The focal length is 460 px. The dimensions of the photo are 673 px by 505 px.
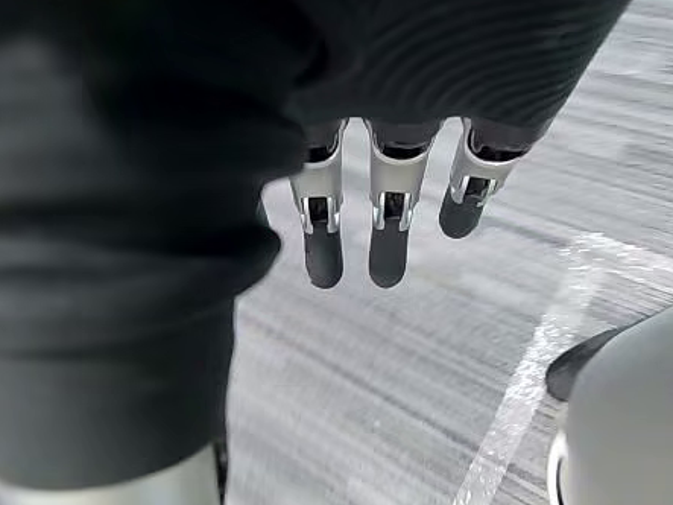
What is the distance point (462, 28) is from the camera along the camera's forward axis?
0.222ft

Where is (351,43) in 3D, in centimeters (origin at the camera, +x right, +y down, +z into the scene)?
(0.2, -2.8, 6.6)

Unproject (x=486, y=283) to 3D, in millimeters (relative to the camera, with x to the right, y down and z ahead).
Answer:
(179, 37, 535)

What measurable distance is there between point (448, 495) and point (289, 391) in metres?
0.251

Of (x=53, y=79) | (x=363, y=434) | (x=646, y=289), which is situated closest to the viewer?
(x=53, y=79)

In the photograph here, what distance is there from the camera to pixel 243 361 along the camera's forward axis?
67.6cm

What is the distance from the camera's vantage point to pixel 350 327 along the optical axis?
60.6cm

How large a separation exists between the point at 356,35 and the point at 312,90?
0.039ft

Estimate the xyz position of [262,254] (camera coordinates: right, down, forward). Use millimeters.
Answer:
(-10, 0, 63)

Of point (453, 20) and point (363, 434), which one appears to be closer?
point (453, 20)

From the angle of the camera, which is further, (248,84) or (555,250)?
(555,250)

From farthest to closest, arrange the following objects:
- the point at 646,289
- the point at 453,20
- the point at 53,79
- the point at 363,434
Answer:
the point at 363,434, the point at 646,289, the point at 453,20, the point at 53,79

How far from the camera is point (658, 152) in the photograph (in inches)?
19.17

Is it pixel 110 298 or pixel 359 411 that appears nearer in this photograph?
pixel 110 298

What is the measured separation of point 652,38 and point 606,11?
586 mm

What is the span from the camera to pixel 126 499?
0.053 m

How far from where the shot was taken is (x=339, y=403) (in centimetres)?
58.5

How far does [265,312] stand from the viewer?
67.9 cm

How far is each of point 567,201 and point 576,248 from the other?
56mm

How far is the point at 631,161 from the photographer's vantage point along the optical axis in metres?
0.496

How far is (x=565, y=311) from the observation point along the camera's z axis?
486mm

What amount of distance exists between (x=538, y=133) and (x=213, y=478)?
0.106 m

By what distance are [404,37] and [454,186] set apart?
94 millimetres
